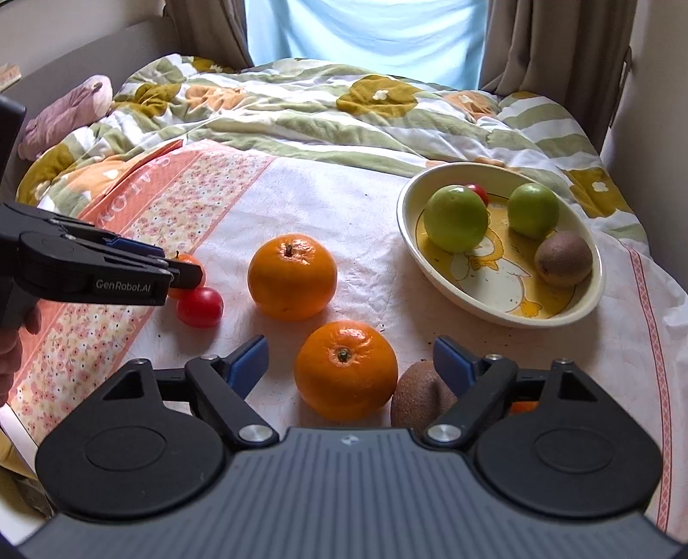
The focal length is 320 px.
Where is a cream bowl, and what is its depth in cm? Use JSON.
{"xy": [595, 296], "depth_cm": 19.5}
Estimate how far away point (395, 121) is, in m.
0.79
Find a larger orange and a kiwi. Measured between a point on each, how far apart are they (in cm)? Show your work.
Larger orange: pixel (292, 277), depth ≈ 19.5 cm
Kiwi: pixel (563, 257), depth ≈ 21.7 cm
Gap in the image plane ≈ 20.8 cm
Depth gap = 21.7 − 19.5 = 2.2 cm
Distance = √(gap in the image plane² + depth gap²) = √(20.8² + 2.2²) = 20.9 cm
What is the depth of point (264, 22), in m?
1.23
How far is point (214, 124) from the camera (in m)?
0.83
